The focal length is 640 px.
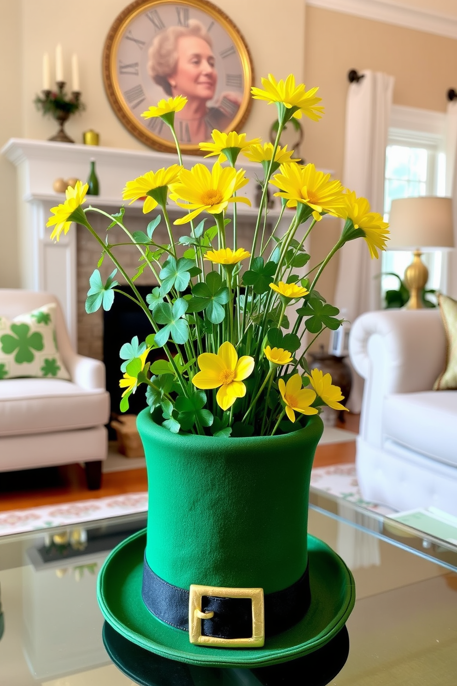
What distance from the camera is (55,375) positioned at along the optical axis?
306 cm

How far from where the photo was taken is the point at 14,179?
12.8ft

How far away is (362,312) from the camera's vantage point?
478 centimetres

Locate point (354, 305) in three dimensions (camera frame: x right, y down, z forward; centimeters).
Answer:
(92, -28, 472)

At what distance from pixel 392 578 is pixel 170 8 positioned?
12.9ft

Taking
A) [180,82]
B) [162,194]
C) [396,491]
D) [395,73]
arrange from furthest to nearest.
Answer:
[395,73] > [180,82] > [396,491] > [162,194]

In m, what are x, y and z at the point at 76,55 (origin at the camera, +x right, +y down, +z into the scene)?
(-0.89, -1.69, 3.77)

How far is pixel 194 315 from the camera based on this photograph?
29.0 inches

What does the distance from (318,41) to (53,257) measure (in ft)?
8.49

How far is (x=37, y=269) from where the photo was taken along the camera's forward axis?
12.0 ft

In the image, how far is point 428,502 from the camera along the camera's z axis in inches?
92.8

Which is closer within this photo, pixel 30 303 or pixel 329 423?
pixel 30 303

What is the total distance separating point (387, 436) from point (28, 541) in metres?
1.66

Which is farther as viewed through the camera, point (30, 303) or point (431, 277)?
point (431, 277)

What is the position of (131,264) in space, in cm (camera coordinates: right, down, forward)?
(-59, -48, 395)

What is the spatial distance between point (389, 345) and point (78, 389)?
1.35m

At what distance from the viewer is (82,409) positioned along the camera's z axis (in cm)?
275

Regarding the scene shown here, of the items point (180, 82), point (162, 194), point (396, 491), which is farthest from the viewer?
point (180, 82)

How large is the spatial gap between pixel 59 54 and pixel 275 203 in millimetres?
1685

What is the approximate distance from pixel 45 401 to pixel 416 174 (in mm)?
3904

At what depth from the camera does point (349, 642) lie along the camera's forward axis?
2.99 ft

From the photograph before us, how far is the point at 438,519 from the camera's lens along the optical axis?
5.29ft

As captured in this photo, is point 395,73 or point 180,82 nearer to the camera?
point 180,82
